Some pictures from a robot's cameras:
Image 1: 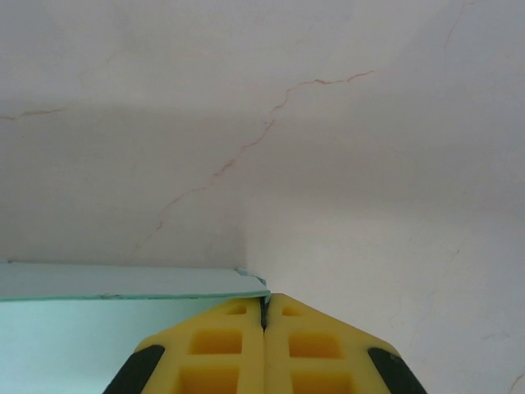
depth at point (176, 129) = 23.0 centimetres
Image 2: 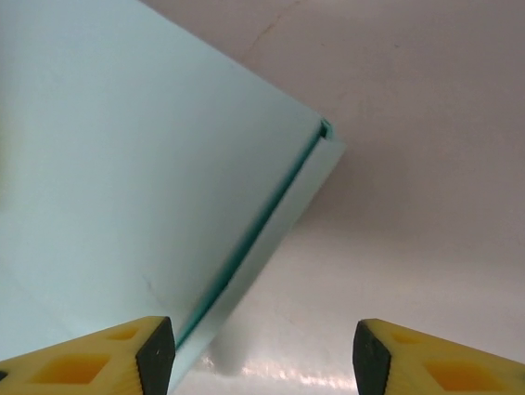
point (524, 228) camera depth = 12.1 centimetres
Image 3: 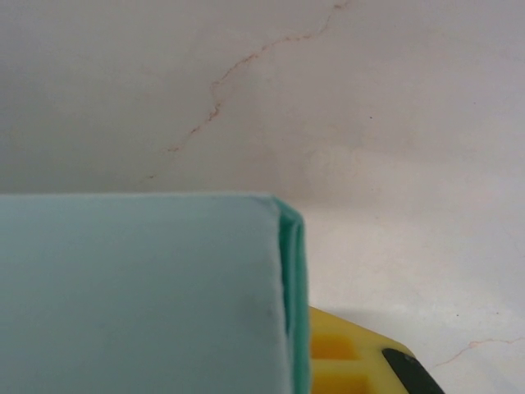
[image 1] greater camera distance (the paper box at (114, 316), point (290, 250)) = point (290, 250)
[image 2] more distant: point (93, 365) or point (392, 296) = point (392, 296)
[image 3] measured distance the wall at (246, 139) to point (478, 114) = 8.9 centimetres
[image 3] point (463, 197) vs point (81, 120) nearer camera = point (81, 120)
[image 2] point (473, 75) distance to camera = 12.3 centimetres
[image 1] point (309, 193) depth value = 23.3 centimetres
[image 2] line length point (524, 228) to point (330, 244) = 6.5 centimetres
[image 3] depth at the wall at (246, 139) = 11.1 centimetres
